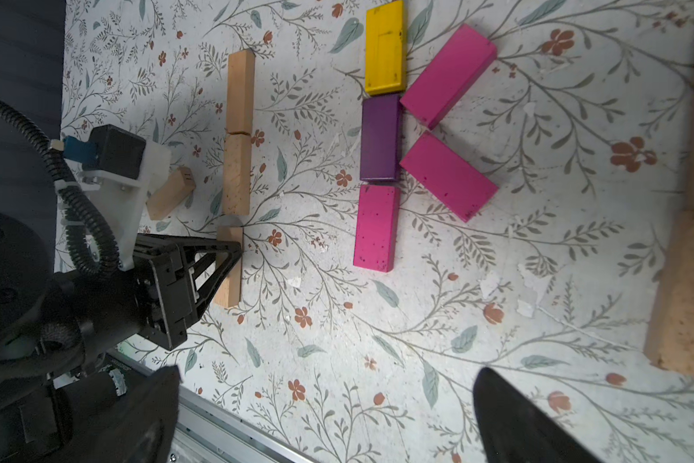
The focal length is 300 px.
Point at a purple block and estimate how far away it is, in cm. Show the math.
Pixel: (381, 108)
Opposite edges: (361, 136), (398, 138)
Size in the image = √((398 - 361)² + (138 - 136)²) = 37 px
Real size ≈ 2.9 cm
Distance from the camera = focal length · real size / size in the image = 300 · 2.9 / 37 = 23.5 cm
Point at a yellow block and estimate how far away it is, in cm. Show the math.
Pixel: (384, 18)
Opposite edges: (365, 47), (405, 47)
Size in the image = 405 - 365 = 40 px
Real size ≈ 3.0 cm
Distance from the camera = focal length · real size / size in the image = 300 · 3.0 / 40 = 22.5 cm
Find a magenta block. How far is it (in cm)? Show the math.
Pixel: (466, 55)
Opposite edges: (431, 61), (466, 91)
Size in the image = √((466 - 431)² + (91 - 61)²) = 46 px
Real size ≈ 3.1 cm
Distance from the camera = focal length · real size / size in the image = 300 · 3.1 / 46 = 20.2 cm
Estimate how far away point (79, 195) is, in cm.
18.7
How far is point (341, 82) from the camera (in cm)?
25.8
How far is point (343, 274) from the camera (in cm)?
25.5
